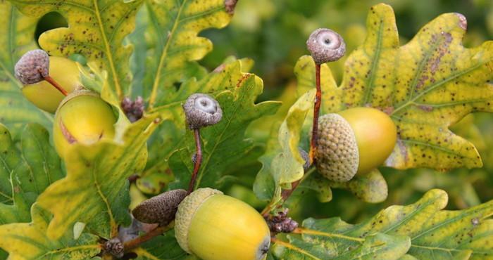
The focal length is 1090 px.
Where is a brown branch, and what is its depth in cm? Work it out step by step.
Pixel: (146, 237)
Edges: (124, 248), (174, 223)
Span in pixels = sqrt((174 - 124)^2 + (248 - 223)^2) = 56 px
Actual span ≈ 1.3 cm
Distance = focal length * actual span / span in pixels = 1090 * 1.3 / 56 = 25.3 cm
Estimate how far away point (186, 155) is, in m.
0.268
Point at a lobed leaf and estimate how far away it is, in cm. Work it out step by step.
Pixel: (415, 87)
Edges: (305, 56), (491, 111)
Span in pixels = sqrt((491 - 305)^2 + (111 - 56)^2) = 194 px
Actual span ≈ 5.2 cm
Distance = focal length * actual span / span in pixels = 1090 * 5.2 / 194 = 29.2 cm
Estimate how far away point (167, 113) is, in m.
0.292
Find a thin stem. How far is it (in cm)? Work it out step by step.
Pixel: (315, 113)
Edges: (312, 163), (319, 64)
Span in pixels = sqrt((319 - 312)^2 + (163 - 64)^2) = 99 px
Actual span ≈ 2.5 cm
Distance = focal length * actual span / span in pixels = 1090 * 2.5 / 99 = 27.5 cm
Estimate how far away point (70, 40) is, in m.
0.277
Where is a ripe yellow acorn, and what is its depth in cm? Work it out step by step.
Pixel: (353, 143)
Edges: (316, 164), (391, 120)
Span in pixels = sqrt((391 - 316)^2 + (164 - 120)^2) = 87 px
Actual span ≈ 2.2 cm
Distance = focal length * actual span / span in pixels = 1090 * 2.2 / 87 = 27.6 cm
